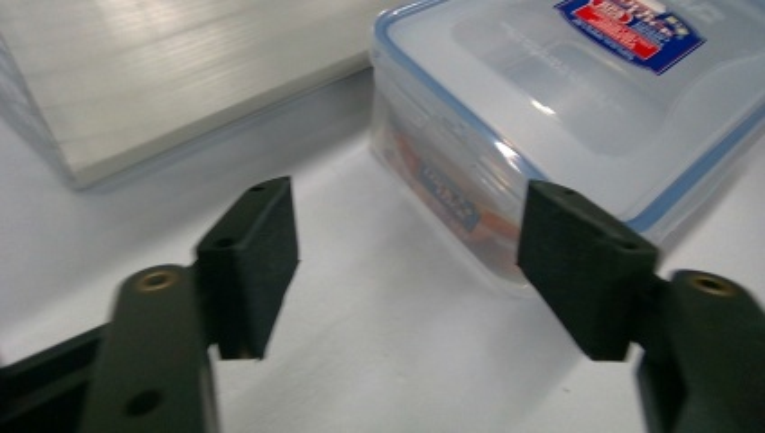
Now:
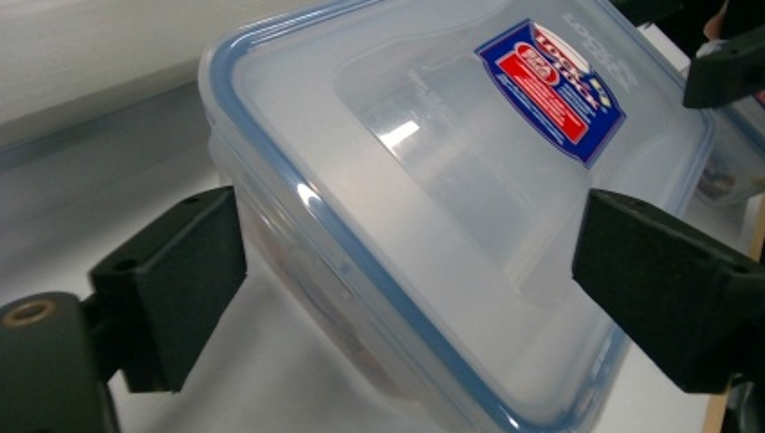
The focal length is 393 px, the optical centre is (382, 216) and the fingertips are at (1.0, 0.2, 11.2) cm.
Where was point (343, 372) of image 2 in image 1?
[458, 259]
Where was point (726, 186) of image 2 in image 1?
out of view
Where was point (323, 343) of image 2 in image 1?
[443, 236]
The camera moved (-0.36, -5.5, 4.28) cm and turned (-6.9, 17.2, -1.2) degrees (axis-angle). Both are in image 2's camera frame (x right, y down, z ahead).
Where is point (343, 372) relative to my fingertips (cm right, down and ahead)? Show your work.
Same point in image 1: (458, 259)
Lens distortion: small
With the camera's turn undone = (458, 259) rotated by (6.9, -17.2, 1.2) degrees = (338, 211)
Disparity in y = 211 - 372 = -161 px
Pixels from centre = 211 - 216 = -5 px
Depth = (focal length * move down - pixels from centre * move ahead) / disparity = (393 * (-5.5) - (-5) * 4.28) / (-161) = (-2161.5 - (-21.4)) / (-161) = -2140.1 / (-161) = 13.3 cm
Right of the camera = (x - centre x) * depth / focal length = (343 - 382) * 13.3 / 393 = -1.3 cm
Down from the camera = (y - centre y) * depth / focal length = (372 - 216) * 13.3 / 393 = 5.3 cm
From the fingertips = (right, down, depth) - fingertips = (-1.3, 5.3, 13.3) - (1.0, 0.2, 11.2) = (-2.3, 5.1, 2.1) cm
If I closed now, would that point be between the fingertips? no
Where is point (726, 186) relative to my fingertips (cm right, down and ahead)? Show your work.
Same point in image 1: out of view, so can't triangulate
Depth by eye ~ 26.0 cm
Right of the camera ~ 23.0 cm
Down from the camera ~ -2.0 cm
From the fingertips = (right, down, depth) - fingertips = (23.0, -2.0, 26.0) - (1.0, 0.2, 11.2) = (22.0, -2.2, 14.8) cm
If I closed now, would that point be between the fingertips? no
